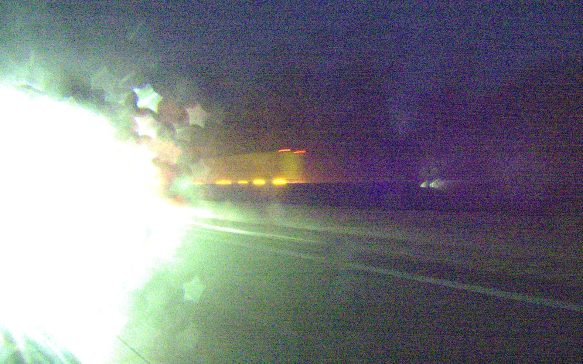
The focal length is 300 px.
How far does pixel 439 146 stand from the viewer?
3311 cm

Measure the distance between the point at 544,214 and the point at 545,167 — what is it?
94.7 ft

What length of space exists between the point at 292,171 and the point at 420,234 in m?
25.3

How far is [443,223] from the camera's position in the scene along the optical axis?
18.7ft

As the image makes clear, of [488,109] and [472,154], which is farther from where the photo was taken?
[472,154]

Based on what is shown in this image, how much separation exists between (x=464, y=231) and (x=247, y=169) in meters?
28.7

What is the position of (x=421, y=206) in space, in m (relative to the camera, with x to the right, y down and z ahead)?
(2.83, 0.52, 6.36)

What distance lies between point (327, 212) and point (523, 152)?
29.4 m

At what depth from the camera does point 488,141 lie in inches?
1157

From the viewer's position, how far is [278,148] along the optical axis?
97.7 ft

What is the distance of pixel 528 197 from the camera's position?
5.89 m

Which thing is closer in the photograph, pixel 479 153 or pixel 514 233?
pixel 514 233

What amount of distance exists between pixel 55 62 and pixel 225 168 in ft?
116

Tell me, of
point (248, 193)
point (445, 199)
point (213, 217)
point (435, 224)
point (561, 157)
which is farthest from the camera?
point (561, 157)

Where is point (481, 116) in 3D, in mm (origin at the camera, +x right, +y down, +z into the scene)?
(18785, -6077, 29249)

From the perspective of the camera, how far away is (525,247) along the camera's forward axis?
490 cm

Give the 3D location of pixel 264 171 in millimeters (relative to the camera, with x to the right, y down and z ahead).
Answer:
(-2342, -924, 31099)

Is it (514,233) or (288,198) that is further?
(288,198)

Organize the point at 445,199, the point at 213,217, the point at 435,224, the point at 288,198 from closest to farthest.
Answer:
the point at 435,224 → the point at 445,199 → the point at 288,198 → the point at 213,217

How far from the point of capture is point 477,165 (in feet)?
98.6

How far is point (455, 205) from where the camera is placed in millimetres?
6087

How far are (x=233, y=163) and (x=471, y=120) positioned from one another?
2493 cm

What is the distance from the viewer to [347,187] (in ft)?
31.5
